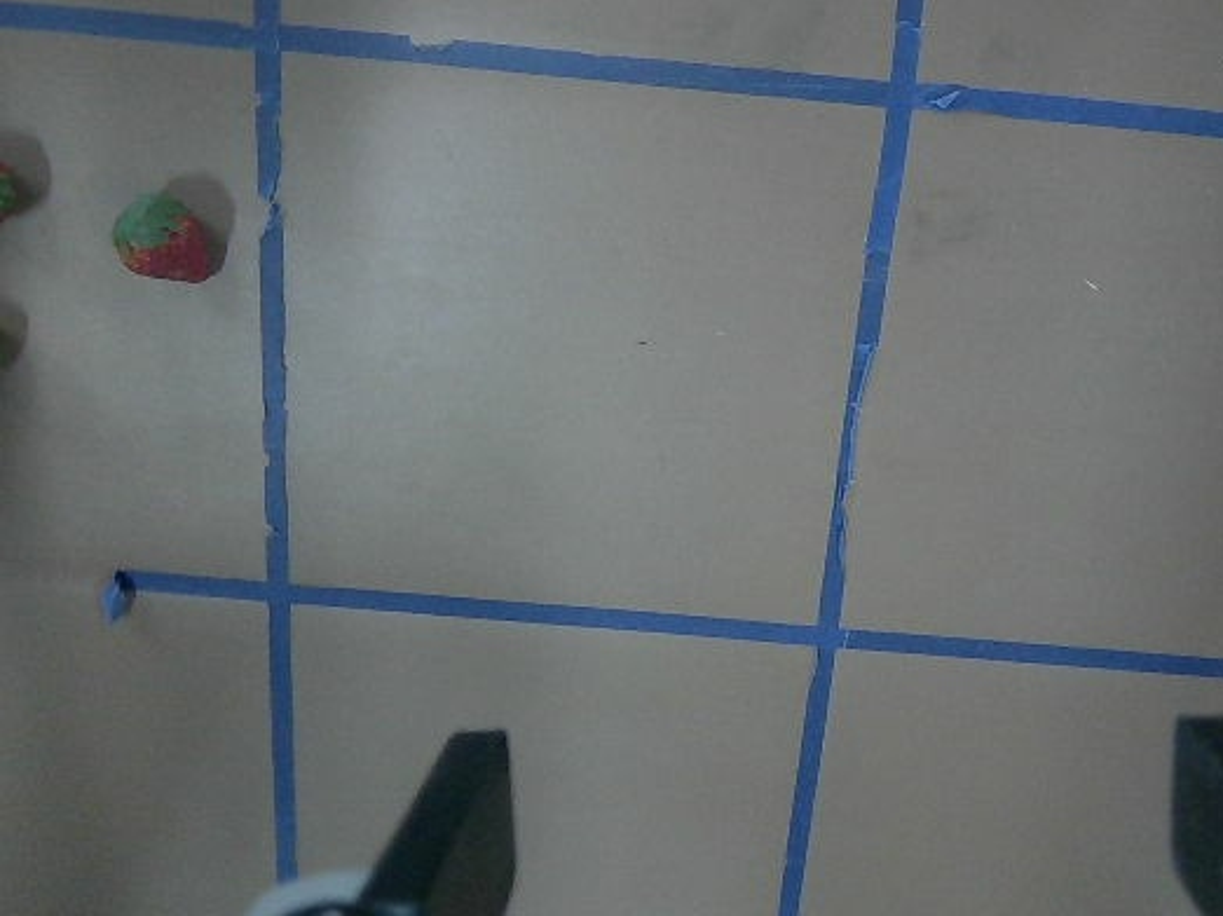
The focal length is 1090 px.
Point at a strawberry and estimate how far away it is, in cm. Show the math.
Location: (158, 237)
Edge pixels: (140, 200), (180, 280)
Span in pixels = sqrt((180 - 140)^2 + (280 - 200)^2) = 89 px
Real span ≈ 3.3 cm
Distance from the camera = focal length * real span / span in pixels = 1090 * 3.3 / 89 = 40.4 cm
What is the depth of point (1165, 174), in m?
0.43
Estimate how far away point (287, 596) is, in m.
0.48
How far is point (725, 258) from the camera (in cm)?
43.6
